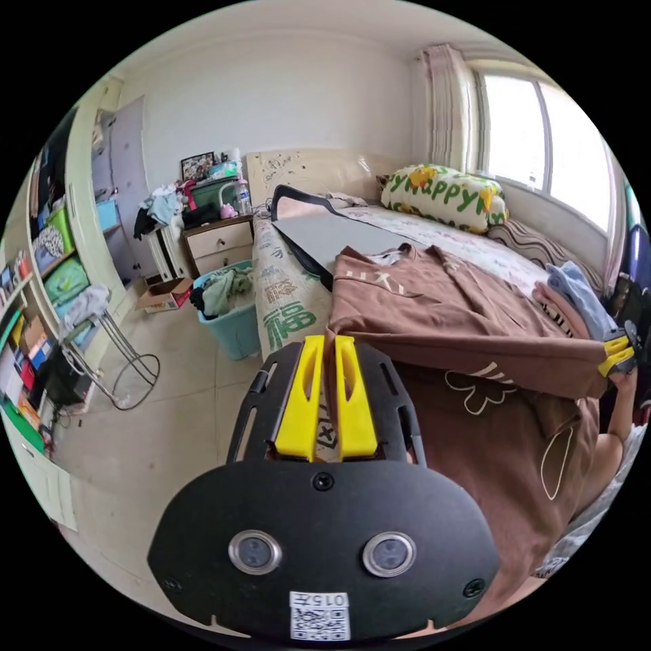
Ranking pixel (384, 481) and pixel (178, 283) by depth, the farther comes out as pixel (178, 283).
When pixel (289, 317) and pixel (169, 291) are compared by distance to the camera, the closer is pixel (289, 317).
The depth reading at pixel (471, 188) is 91.2 cm.
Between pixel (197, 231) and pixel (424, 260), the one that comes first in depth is pixel (424, 260).
